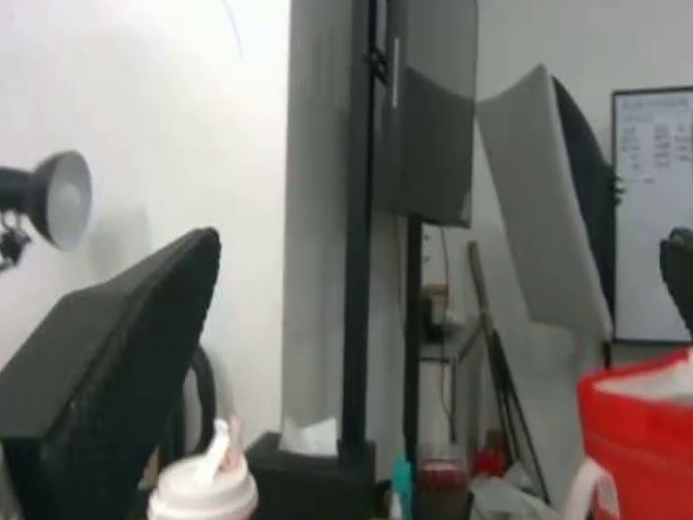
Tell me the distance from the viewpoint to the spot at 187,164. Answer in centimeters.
Maybe 101.6 cm.
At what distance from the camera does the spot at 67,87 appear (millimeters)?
1104 mm.
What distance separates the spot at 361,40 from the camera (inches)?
Looks like 40.3 in.
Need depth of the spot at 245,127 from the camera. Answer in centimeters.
97.5 cm or so.
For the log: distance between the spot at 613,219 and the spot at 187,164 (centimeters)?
~147.3 cm
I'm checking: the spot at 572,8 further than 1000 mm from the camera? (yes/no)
Yes.
